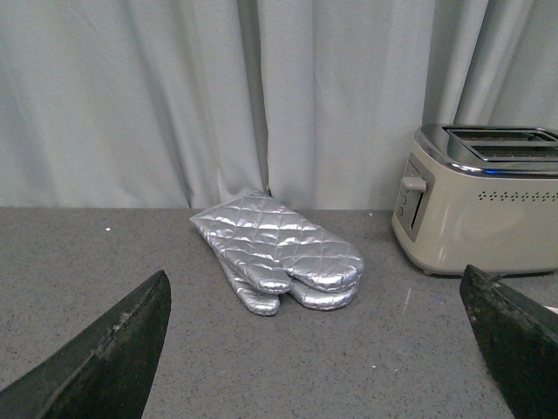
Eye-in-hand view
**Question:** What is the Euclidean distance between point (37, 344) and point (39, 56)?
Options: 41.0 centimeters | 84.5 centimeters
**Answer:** 41.0 centimeters

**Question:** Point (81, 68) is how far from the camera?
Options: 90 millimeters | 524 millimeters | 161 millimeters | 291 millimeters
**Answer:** 524 millimeters

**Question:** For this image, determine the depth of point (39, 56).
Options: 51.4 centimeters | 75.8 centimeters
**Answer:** 51.4 centimeters

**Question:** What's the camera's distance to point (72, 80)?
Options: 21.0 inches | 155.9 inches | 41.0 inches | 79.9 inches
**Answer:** 21.0 inches

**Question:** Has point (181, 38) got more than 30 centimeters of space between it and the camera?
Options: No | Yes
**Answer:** Yes

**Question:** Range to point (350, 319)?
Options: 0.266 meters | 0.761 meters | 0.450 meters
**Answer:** 0.450 meters

